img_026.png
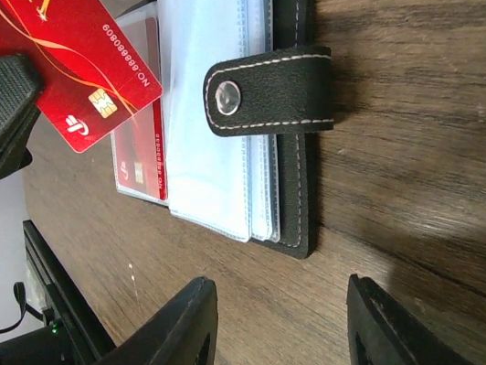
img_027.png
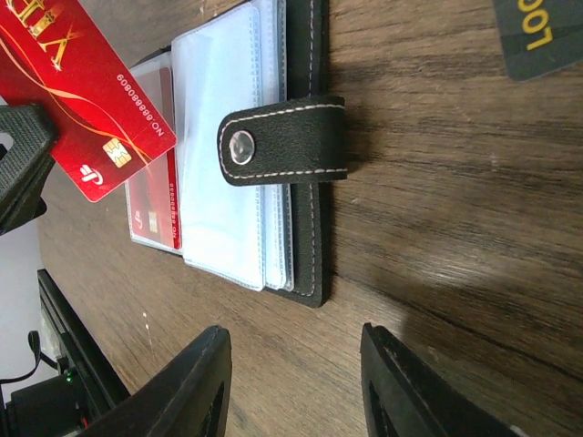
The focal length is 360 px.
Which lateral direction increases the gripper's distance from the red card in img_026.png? right
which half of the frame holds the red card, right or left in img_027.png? left
